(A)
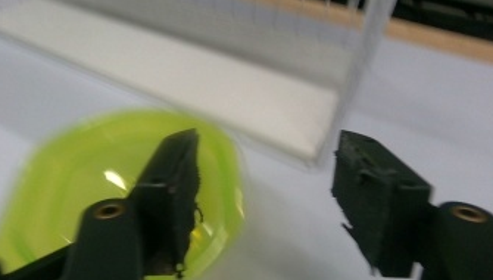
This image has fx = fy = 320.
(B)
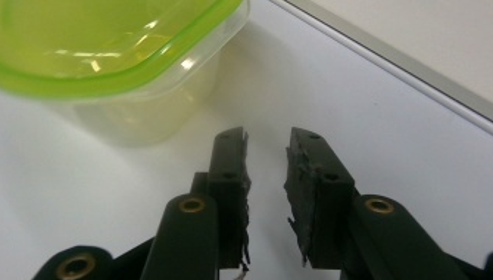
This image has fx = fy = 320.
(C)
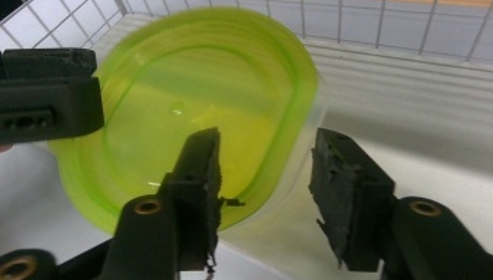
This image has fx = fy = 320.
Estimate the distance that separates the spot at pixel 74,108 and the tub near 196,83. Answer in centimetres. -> It comes to 6.4 centimeters.
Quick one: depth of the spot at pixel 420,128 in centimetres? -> Approximately 17.2 centimeters.
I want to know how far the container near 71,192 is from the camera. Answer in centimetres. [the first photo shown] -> Roughly 15.5 centimeters.
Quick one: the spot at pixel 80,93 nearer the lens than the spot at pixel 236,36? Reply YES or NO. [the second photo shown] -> YES.
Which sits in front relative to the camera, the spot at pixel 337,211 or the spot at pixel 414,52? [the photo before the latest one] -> the spot at pixel 337,211
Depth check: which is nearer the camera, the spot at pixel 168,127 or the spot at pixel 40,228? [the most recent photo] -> The spot at pixel 168,127 is nearer the lens.
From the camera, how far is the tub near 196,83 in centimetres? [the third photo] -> 15.2 centimeters or so.
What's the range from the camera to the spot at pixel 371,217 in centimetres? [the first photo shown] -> About 8.0 centimeters from the camera.
